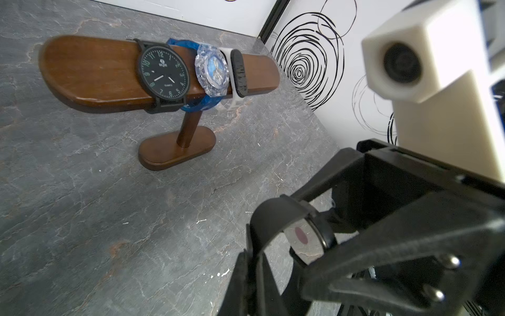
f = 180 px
width of the black-dial watch at (163,73): 4.0 centimeters
the dark wooden stand at (90,70) depth estimate: 11.7 centimeters
